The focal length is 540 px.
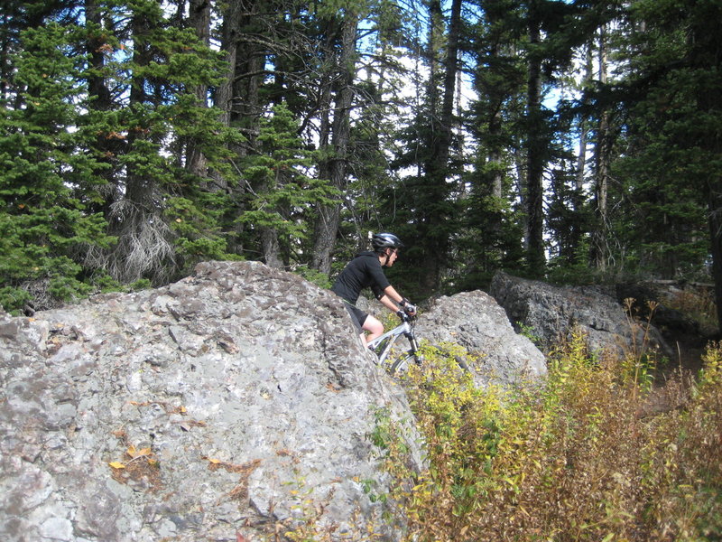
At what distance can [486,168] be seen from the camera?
17.3 m

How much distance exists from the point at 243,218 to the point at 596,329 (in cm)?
703

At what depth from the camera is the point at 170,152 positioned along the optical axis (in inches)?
377

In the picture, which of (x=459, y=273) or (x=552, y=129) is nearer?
(x=552, y=129)

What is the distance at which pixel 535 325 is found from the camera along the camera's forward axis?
10477 millimetres

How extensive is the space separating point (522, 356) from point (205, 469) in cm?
537

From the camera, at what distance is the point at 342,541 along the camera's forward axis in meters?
3.37

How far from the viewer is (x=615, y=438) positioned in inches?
157

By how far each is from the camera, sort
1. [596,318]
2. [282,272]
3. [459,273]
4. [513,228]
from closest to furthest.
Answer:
[282,272] → [596,318] → [513,228] → [459,273]

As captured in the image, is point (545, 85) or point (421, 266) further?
point (545, 85)

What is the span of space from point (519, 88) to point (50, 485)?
20.8 m

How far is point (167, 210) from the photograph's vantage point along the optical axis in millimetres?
8891

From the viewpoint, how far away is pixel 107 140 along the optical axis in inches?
359

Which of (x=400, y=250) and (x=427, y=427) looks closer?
(x=427, y=427)

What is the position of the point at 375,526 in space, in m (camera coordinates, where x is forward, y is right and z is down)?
(3.60, 0.10, 1.71)

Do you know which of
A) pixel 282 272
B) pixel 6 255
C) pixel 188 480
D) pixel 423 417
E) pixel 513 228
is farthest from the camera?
pixel 513 228

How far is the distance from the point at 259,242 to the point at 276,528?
10.1m

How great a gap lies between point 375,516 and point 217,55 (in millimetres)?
8849

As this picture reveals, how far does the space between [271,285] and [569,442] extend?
2973 millimetres

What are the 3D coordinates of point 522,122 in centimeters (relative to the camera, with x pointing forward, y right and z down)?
(1325, 400, -367)

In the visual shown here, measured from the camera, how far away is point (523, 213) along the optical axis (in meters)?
18.1

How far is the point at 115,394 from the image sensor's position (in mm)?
4055

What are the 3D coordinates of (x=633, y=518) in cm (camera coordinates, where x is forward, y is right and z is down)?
(297, 151, 137)
